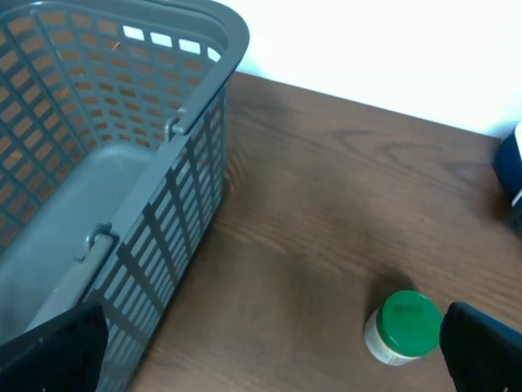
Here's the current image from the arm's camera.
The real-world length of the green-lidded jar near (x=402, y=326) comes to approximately 0.093 m.
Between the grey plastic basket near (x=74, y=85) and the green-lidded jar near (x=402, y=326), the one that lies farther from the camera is the grey plastic basket.
